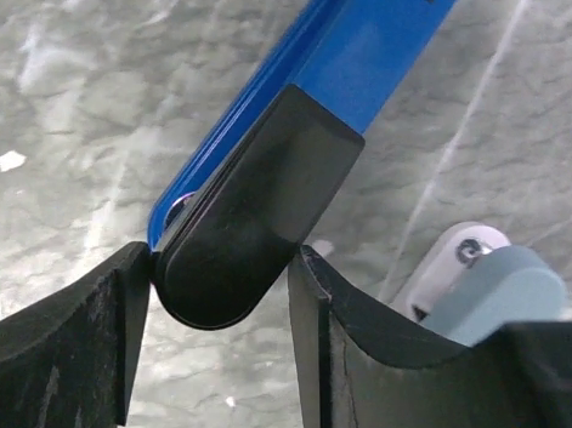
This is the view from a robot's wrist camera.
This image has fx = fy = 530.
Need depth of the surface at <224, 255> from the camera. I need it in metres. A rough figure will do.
Approx. 0.13 meters
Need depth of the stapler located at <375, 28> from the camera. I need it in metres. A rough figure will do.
Approx. 0.14 meters
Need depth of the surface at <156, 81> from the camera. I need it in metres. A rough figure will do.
Approx. 0.17 meters
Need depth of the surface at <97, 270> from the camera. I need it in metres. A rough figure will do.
Approx. 0.12 meters
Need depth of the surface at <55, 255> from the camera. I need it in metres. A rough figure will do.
Approx. 0.18 meters
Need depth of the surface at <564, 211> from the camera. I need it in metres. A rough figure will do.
Approx. 0.20 meters
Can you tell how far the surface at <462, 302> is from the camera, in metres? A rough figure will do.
Approx. 0.17 meters
